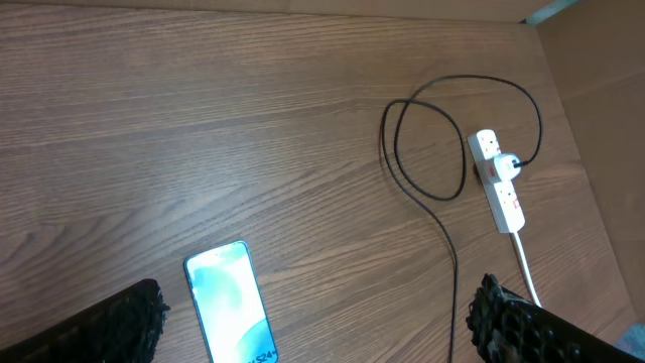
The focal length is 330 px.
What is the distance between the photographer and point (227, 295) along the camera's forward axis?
395mm

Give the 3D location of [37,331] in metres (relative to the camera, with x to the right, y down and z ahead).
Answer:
(-0.281, 0.146, 0.318)

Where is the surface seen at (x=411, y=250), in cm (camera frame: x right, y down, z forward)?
(14.6, 11.3, 54.4)

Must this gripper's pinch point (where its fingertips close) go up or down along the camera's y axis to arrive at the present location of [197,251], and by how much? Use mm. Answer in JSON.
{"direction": "down", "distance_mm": 50}

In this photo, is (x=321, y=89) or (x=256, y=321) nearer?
(x=256, y=321)

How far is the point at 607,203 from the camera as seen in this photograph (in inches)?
33.01

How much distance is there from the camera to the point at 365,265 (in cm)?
49.8

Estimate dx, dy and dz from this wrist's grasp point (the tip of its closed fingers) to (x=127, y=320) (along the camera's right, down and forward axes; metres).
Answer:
(-0.047, 0.000, -0.016)

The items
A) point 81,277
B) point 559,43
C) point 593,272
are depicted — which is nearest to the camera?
point 81,277

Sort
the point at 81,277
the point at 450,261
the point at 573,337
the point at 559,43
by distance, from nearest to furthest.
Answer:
the point at 573,337, the point at 81,277, the point at 450,261, the point at 559,43

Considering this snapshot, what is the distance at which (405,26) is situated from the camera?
643 millimetres

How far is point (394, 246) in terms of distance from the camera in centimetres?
53.0

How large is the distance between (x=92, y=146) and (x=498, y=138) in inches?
28.79

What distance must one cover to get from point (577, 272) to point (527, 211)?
0.213 meters

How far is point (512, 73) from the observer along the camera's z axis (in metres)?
0.789

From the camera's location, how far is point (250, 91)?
0.469 metres

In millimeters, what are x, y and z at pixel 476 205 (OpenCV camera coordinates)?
(297, 45, 636)

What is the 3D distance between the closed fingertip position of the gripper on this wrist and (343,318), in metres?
0.404

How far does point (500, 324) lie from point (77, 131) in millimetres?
437

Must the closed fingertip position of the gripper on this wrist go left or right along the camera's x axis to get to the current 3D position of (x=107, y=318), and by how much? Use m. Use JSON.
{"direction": "left", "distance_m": 0.047}

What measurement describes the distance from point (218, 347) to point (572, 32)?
1.051 m

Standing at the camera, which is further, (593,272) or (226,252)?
(593,272)

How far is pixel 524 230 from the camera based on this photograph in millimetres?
691

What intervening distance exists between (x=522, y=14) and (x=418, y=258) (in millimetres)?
692

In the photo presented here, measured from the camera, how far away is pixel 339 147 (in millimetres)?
518

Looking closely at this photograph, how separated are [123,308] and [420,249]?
528mm

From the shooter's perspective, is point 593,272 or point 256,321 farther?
point 593,272
